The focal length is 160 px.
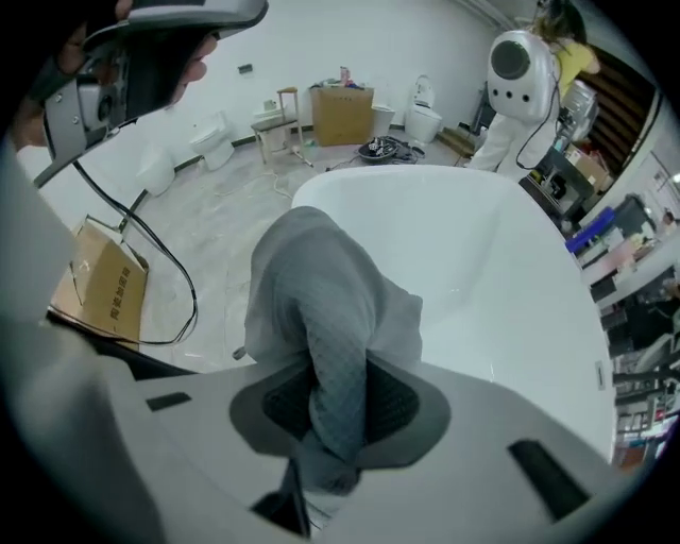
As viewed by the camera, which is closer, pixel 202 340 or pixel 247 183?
pixel 202 340

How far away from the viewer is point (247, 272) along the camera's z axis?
0.929m

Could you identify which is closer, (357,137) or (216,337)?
(216,337)

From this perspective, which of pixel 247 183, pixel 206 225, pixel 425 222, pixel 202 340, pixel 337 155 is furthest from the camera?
pixel 337 155

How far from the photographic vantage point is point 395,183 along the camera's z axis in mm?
284

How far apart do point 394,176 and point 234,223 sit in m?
1.298

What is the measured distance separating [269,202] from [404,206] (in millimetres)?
1233

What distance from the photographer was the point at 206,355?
2.296ft

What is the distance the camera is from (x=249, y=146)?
5.905 feet

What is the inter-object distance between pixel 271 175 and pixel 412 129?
7.676ft

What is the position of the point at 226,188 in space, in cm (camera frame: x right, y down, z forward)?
(-120.8, -86.4, 133.5)

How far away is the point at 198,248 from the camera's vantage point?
3.333 feet

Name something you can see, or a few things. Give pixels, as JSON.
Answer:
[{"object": "cloth", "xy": [319, 298]}]

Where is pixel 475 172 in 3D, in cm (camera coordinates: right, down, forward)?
(35.8, -26.9, 31.8)

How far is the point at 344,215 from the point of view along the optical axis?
0.295 metres

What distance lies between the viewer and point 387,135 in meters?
2.017

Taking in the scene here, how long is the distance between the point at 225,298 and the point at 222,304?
44mm

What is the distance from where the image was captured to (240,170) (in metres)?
1.474
